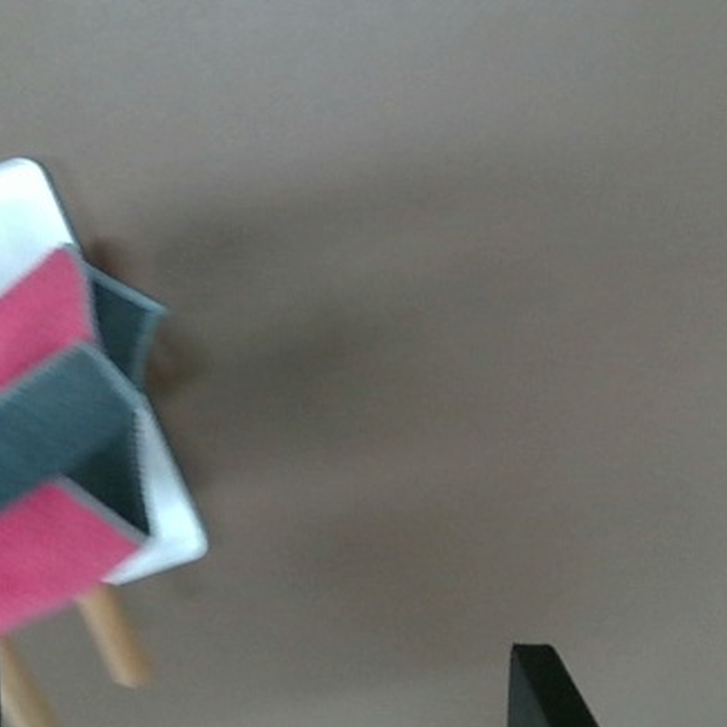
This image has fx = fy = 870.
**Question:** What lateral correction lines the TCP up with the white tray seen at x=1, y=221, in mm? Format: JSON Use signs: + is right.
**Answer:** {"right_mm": -148}

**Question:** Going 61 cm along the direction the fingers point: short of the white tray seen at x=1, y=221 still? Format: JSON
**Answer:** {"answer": false}

